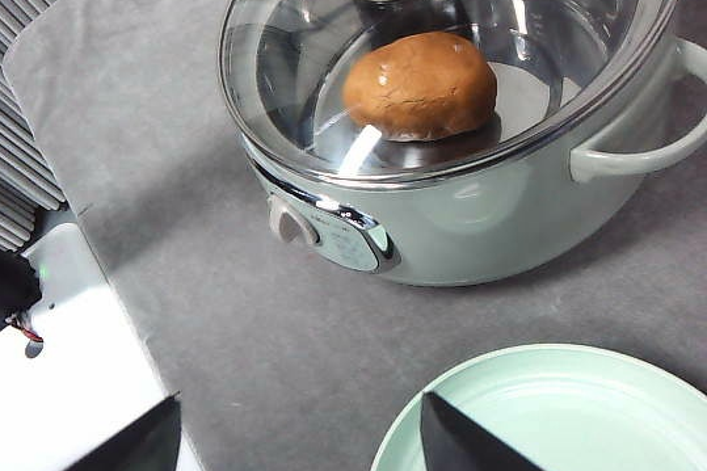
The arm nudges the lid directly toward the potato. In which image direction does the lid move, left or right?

left

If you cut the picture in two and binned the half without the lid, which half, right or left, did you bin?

left

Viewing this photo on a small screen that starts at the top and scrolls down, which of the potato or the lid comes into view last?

the potato

